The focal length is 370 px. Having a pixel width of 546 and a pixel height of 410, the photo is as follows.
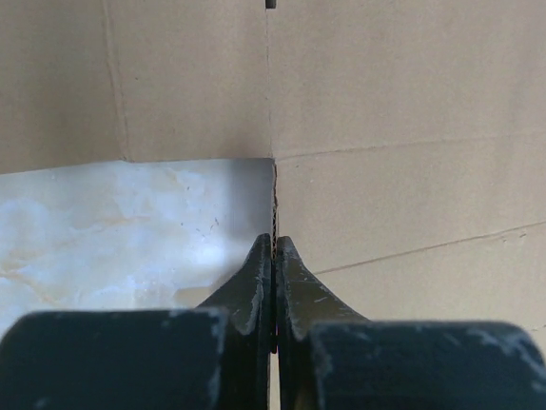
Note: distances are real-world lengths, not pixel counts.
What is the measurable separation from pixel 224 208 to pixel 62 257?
75 mm

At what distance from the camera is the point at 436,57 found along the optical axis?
0.190 metres

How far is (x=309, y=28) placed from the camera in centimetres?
16.4

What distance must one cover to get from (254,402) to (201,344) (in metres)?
0.037

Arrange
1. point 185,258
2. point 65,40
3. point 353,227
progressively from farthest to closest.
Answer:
point 353,227 > point 185,258 > point 65,40

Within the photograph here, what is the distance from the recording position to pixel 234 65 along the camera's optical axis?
0.512 ft

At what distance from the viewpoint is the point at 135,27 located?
0.140 meters

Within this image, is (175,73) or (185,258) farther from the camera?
(185,258)

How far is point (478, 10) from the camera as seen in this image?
0.190m

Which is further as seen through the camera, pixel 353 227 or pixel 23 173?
pixel 353 227

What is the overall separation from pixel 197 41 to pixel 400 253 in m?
0.162

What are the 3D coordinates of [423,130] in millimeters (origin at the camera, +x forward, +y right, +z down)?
(202, 83, -41)

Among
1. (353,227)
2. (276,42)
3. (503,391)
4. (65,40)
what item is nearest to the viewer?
(503,391)

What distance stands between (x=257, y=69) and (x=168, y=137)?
4.8 centimetres

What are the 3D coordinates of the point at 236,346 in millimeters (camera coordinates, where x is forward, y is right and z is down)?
(44, -4, 17)

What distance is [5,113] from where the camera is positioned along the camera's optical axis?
136 mm

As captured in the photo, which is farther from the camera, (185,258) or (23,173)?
(185,258)

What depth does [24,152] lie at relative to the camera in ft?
0.466

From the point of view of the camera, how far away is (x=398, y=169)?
0.204m

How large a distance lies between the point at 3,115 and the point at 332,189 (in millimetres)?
145

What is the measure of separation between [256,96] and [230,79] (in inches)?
0.54

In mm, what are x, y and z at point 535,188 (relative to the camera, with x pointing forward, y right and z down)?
(244, 176, -11)

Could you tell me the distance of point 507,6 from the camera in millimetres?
195
